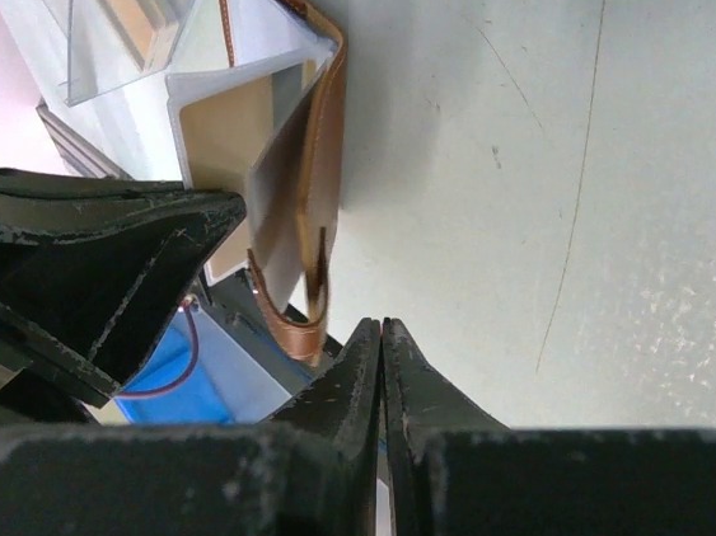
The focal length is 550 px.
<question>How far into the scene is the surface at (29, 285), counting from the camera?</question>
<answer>About 0.147m.</answer>
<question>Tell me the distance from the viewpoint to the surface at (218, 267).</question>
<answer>It's 0.229m away.</answer>
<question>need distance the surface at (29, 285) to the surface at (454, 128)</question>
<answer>Approximately 0.134m.</answer>
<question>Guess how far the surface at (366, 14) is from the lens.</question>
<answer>It's 0.185m away.</answer>
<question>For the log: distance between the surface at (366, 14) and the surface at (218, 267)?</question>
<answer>Around 0.114m.</answer>
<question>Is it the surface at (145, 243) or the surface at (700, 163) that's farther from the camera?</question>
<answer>The surface at (145, 243) is more distant.</answer>
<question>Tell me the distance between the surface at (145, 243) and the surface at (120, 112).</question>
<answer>Around 0.340m.</answer>
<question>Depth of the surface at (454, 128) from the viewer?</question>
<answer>About 0.182m from the camera.</answer>
